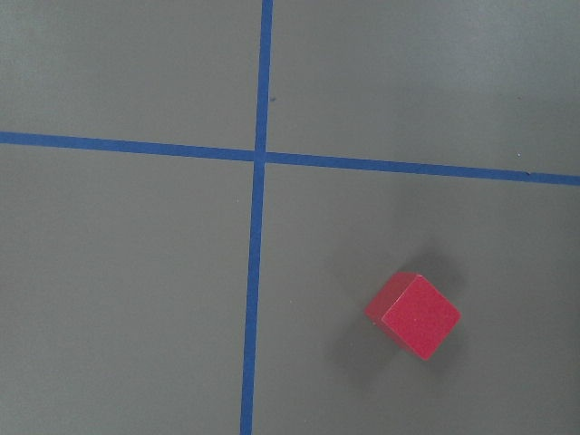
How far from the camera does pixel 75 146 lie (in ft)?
1.204

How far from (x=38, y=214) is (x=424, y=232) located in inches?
13.63

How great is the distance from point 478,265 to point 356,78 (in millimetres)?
216

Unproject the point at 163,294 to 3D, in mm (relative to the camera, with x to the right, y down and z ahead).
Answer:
(-110, 66, 366)

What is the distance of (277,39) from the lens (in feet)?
1.306

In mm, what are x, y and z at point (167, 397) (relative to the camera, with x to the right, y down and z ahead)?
(-105, 152, 360)

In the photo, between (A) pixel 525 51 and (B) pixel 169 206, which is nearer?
(B) pixel 169 206

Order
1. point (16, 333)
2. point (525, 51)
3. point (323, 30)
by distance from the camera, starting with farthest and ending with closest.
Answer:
1. point (525, 51)
2. point (323, 30)
3. point (16, 333)

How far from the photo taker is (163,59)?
0.383 m

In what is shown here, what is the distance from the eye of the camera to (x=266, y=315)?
14.80 inches

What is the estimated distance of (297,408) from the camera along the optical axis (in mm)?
373

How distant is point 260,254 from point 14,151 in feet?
0.754

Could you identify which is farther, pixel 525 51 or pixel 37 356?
pixel 525 51

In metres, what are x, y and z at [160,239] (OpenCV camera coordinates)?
(-0.113, 0.018, 0.370)

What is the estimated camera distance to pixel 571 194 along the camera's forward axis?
16.70 inches

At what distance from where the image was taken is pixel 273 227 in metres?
0.383

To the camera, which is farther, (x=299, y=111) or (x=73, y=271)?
(x=299, y=111)

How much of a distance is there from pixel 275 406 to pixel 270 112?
10.44 inches

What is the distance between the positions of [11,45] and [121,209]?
0.174 metres

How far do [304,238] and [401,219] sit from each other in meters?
0.096

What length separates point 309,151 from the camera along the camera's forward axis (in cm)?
39.3

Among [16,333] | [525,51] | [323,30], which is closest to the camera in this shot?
[16,333]

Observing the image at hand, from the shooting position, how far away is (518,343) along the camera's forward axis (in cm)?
40.4
